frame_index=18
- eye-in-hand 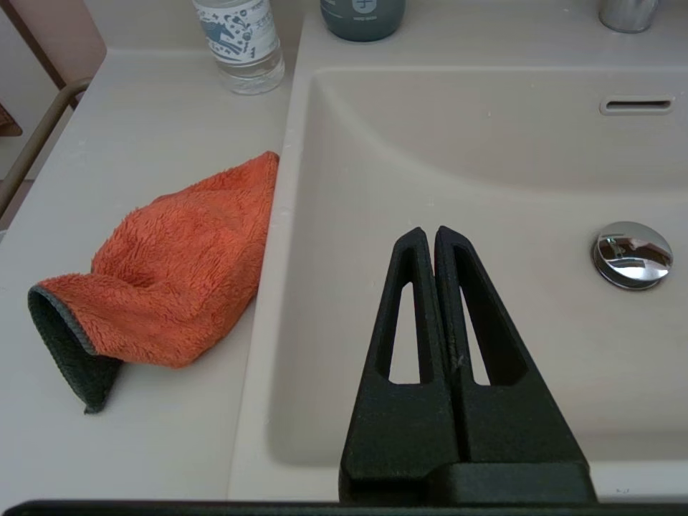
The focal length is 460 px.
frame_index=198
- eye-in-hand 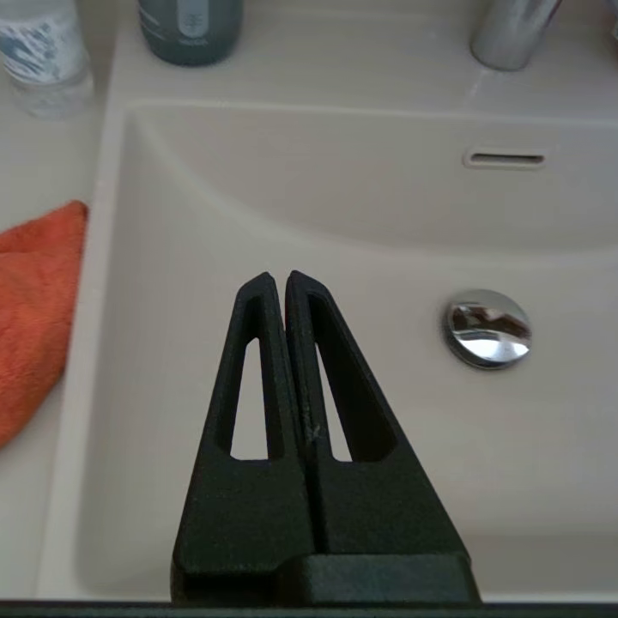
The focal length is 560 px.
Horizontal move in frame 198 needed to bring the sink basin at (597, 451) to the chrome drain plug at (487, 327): left.
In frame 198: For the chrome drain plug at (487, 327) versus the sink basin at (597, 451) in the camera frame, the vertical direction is up.
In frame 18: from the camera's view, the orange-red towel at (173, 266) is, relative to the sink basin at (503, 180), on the left.
